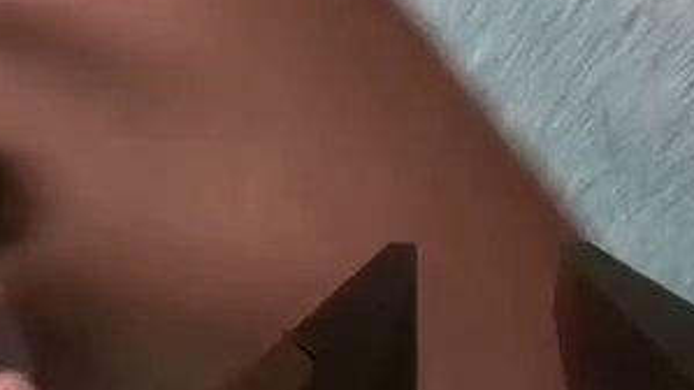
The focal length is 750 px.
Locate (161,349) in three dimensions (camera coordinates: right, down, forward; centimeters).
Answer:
(-5.9, 4.9, 25.1)

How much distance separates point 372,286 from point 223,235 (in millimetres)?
133

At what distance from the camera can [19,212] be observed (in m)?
0.32

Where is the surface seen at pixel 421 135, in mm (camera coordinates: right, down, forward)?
(16, -13, 157)

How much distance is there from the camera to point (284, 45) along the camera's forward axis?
0.18m

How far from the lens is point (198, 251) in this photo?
226mm

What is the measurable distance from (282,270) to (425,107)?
67mm

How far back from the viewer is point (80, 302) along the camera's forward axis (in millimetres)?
290

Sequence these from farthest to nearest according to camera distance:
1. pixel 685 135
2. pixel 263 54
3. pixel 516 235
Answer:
pixel 263 54 → pixel 516 235 → pixel 685 135

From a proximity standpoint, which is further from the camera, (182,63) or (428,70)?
(182,63)

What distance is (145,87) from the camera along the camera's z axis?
232 mm

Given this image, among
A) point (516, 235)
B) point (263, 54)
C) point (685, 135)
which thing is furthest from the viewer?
point (263, 54)

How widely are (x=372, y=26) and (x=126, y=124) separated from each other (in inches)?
4.42

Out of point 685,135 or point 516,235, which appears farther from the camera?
point 516,235

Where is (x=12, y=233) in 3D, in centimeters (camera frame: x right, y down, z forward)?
(-13.9, 1.5, 32.7)

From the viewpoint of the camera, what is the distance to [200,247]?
0.22 m

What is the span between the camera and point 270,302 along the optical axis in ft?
0.67

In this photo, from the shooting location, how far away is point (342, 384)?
65 millimetres

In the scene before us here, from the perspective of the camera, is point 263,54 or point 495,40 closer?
point 495,40

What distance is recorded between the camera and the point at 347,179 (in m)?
0.17

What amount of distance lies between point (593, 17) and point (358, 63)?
0.06 m

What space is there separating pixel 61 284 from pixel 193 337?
3.53 inches

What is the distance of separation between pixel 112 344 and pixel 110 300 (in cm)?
1.6
